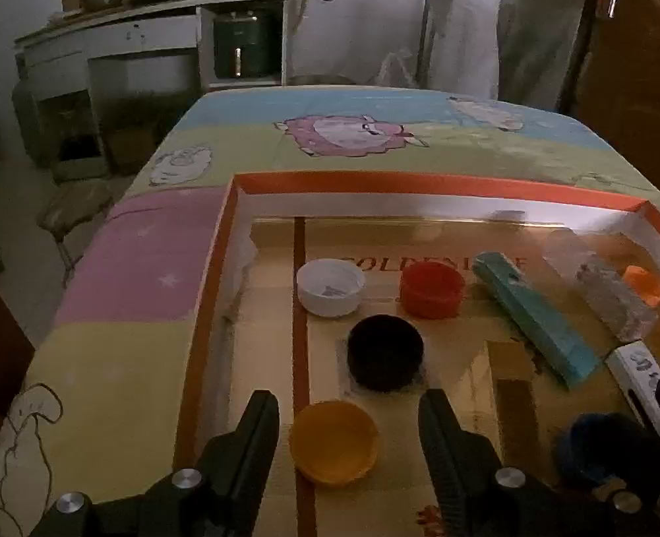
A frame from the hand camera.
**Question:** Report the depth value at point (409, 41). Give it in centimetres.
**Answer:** Looks like 173.3 cm.

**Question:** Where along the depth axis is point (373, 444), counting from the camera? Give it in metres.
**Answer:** Around 0.127 m.

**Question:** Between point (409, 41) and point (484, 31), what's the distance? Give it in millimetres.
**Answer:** Just about 722 mm.

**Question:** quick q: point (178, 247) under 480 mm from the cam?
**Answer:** yes

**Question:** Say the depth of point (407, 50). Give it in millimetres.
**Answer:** Approximately 1759 mm.

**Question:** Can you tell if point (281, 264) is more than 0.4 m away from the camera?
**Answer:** no

